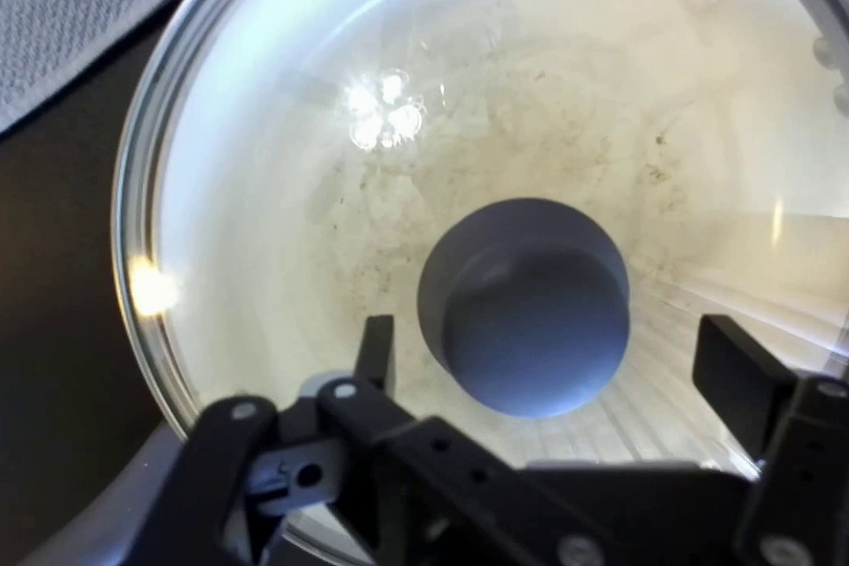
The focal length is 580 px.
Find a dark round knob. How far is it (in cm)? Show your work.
Position in the image: (537, 338)
Edges: (523, 198), (523, 417)
Span in pixels = 417 - 198 = 219 px
Physical span: about 6.1 cm
Distance from the camera = focal length * physical span / span in pixels = 580 * 6.1 / 219 = 16.2 cm
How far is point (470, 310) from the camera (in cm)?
15.5
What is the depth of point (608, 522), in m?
0.085
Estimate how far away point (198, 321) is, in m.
0.240
